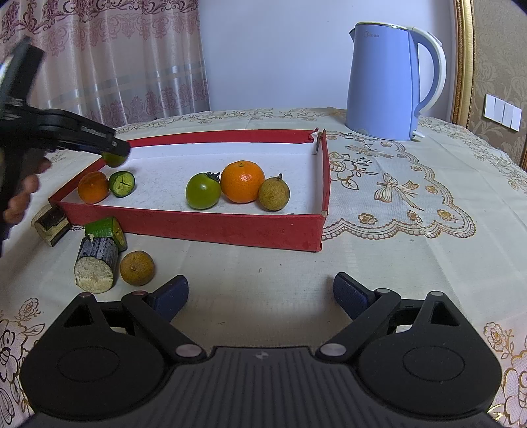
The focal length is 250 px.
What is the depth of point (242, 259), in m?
0.177
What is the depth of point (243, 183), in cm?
21.5
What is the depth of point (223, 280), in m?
0.162
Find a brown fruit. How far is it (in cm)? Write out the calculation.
Location: (274, 194)
Endpoints: (258, 202), (288, 186)
Span in pixels = √((288 − 258)² + (202 − 186)²) = 34 px
Real span ≈ 2.9 cm
Distance = focal length × real span / span in pixels = 250 × 2.9 / 34 = 21.3 cm
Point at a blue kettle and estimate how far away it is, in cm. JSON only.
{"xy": [389, 82], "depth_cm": 33.9}
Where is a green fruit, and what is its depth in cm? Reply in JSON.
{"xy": [203, 191], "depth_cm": 21.2}
